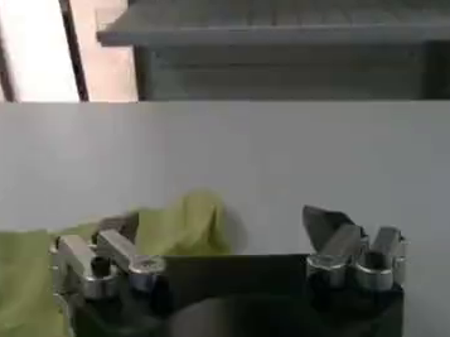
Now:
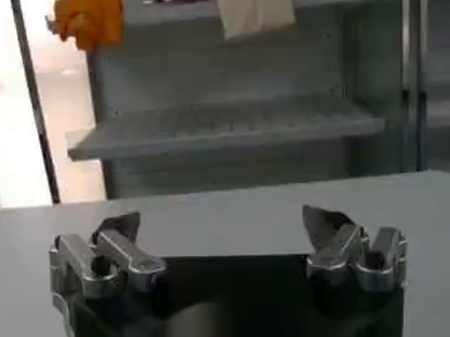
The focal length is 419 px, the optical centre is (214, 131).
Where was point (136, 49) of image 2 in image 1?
out of view
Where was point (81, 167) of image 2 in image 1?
[111, 56]
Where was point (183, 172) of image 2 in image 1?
[228, 69]
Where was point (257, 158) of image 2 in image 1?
[317, 59]
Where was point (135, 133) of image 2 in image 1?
[179, 16]
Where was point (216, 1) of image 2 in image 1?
out of view
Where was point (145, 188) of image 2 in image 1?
[182, 85]
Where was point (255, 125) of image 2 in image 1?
[332, 17]
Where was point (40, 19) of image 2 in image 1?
out of view
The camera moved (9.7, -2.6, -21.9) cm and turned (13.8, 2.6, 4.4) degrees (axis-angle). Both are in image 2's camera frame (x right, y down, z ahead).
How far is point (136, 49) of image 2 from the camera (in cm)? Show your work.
Same point in image 1: out of view, so can't triangulate
Depth by eye ≈ 150.0 cm
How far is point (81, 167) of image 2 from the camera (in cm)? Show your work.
Same point in image 1: (111, 56)
Lens distortion: small
Corrected for the turn = (111, 56) rotated by (-13.8, -2.6, -4.4) degrees = (90, 166)
Shift in x = 90 - 81 = 9 px, too small to triangulate
Depth by eye ≈ 179.5 cm
